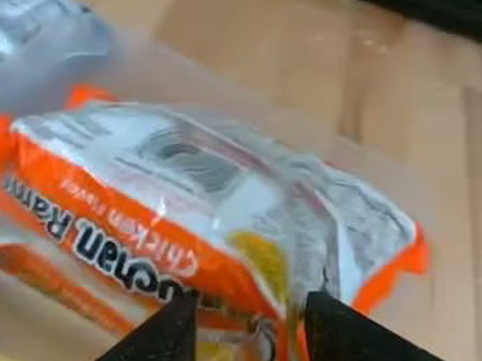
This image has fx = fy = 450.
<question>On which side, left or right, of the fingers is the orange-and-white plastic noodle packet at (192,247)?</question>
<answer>left</answer>
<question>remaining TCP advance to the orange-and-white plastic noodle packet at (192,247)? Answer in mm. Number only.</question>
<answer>7</answer>
